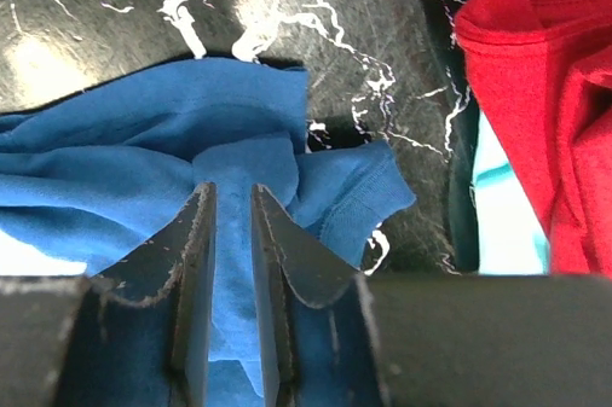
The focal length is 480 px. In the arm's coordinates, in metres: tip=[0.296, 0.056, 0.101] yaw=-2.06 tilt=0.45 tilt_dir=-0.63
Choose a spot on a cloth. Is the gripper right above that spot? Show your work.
Cloth: at (540, 29)
Spot straight below the gripper: (221, 102)
Error right in the image ≈ 0.118 m
Error up in the image ≈ 0.041 m
Image right, in the arm's axes = (cos(yaw), sin(yaw)) = (cos(-2.06), sin(-2.06)) = (-0.470, -0.883)
Image up, in the arm's axes = (-sin(yaw), cos(yaw)) = (0.883, -0.470)
Move = error right × image right + error up × image up = 0.118 × (-0.470, -0.883) + 0.041 × (0.883, -0.470) = (-0.019, -0.123) m
Target = tip + move = (0.296, 0.056) + (-0.019, -0.123) = (0.277, -0.067) m
Length of the move = √((-0.019)² + (-0.123)²) = 0.124 m
Lined up (within 0.02 m)? 0.124 ≥ 0.02, so no
